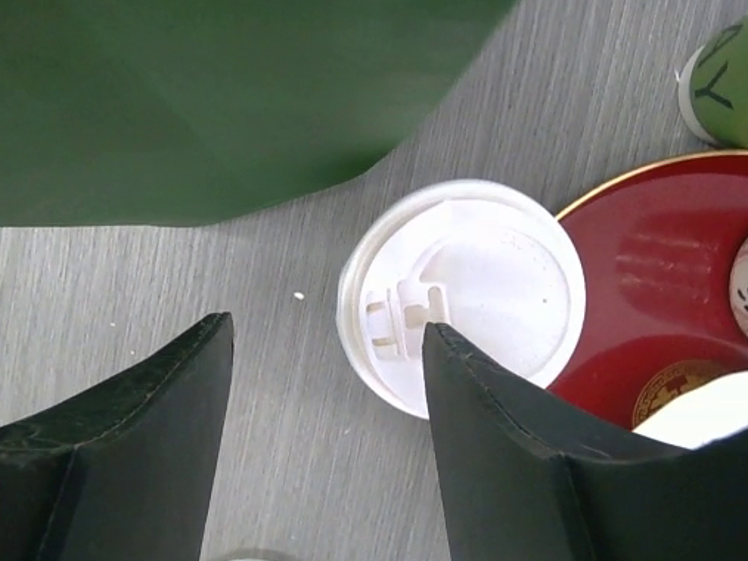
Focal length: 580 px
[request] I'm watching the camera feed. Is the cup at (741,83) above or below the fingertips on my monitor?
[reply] Above
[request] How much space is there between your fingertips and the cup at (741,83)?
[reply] 0.243 m
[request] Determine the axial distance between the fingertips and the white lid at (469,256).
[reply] 0.049 m
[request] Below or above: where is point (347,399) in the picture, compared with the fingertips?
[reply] Below
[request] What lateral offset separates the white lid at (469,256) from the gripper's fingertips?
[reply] Right 0.049 m
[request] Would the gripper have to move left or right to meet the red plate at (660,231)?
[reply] Right
